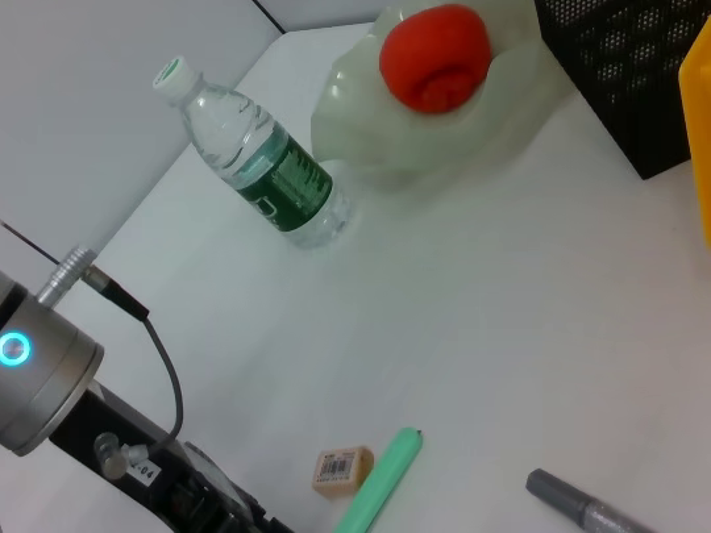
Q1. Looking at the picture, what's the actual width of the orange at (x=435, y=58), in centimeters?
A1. 8.5 cm

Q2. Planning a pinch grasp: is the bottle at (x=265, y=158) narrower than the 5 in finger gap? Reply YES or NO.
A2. YES

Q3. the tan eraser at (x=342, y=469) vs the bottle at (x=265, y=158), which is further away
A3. The bottle

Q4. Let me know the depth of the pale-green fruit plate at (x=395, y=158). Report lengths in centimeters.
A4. 57.7 cm

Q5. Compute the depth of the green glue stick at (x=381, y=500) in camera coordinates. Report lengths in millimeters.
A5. 416 mm

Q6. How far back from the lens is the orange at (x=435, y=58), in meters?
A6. 0.601 m

